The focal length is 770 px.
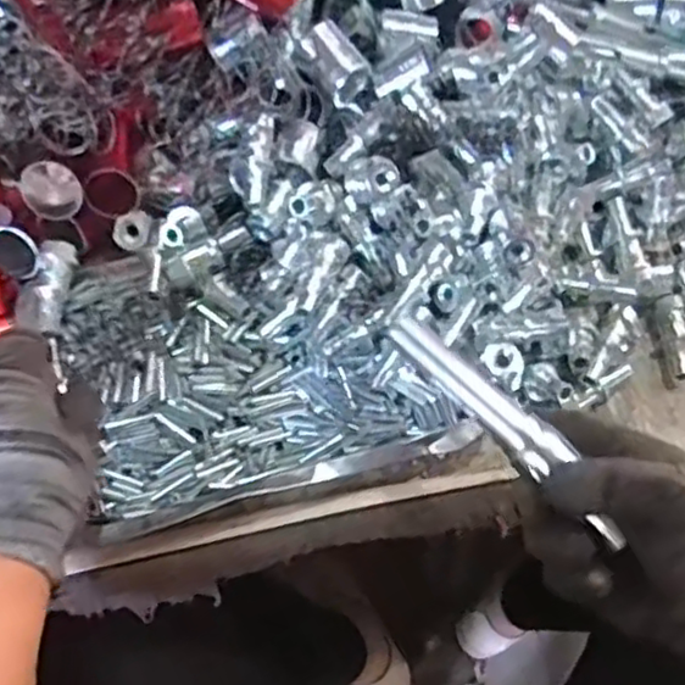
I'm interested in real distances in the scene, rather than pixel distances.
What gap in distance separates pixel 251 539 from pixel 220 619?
18.2 centimetres

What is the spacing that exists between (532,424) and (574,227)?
0.580 ft

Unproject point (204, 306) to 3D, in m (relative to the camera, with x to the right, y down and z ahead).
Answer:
(-0.081, -0.015, 0.481)

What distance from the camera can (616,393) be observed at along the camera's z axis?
46.8 cm

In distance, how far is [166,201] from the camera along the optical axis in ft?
1.627

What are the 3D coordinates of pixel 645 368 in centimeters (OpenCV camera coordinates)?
(18.8, 2.0, 47.2)

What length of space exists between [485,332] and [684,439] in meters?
0.142

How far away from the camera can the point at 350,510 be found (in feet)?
1.454

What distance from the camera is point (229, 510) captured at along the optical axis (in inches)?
17.24

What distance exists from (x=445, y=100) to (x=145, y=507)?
0.296 m

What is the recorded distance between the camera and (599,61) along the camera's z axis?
52.1 centimetres

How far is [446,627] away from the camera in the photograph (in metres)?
0.930

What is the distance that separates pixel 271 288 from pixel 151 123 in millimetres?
113

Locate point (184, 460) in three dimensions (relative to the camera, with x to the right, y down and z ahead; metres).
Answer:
(-0.091, 0.072, 0.450)

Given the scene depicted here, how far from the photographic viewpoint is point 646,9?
1.825 ft

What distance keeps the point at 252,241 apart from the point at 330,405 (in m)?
0.105

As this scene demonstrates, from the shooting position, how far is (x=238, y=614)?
0.611m

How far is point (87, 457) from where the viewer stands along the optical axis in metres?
0.385
